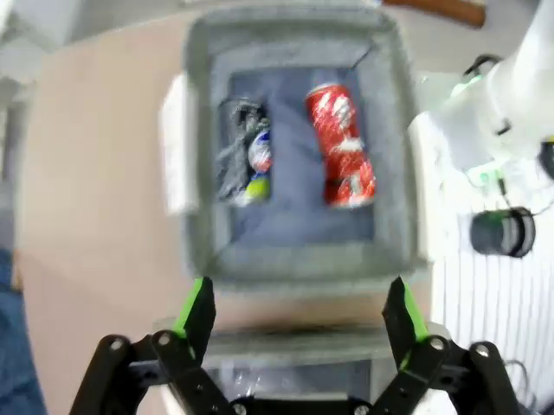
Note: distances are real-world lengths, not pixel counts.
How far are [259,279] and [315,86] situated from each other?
0.805 ft

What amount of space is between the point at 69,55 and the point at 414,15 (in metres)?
1.260

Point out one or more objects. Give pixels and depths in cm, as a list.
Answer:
- red can [338,144]: 34.7 cm
- black can [247,152]: 35.6 cm

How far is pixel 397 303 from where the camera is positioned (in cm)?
12.3

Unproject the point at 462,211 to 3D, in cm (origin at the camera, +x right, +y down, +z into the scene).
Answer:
(28.1, -1.9, 43.5)

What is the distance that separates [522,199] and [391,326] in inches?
17.15

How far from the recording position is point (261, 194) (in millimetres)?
354

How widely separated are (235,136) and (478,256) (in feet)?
1.344

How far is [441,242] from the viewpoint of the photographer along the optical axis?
246 millimetres

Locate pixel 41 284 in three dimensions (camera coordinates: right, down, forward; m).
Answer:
(-0.348, 0.087, 0.349)

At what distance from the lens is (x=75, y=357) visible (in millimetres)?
341

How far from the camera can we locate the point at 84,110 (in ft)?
1.268

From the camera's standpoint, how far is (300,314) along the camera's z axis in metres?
0.359

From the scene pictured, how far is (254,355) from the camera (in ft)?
0.892

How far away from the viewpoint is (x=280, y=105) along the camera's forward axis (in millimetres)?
367
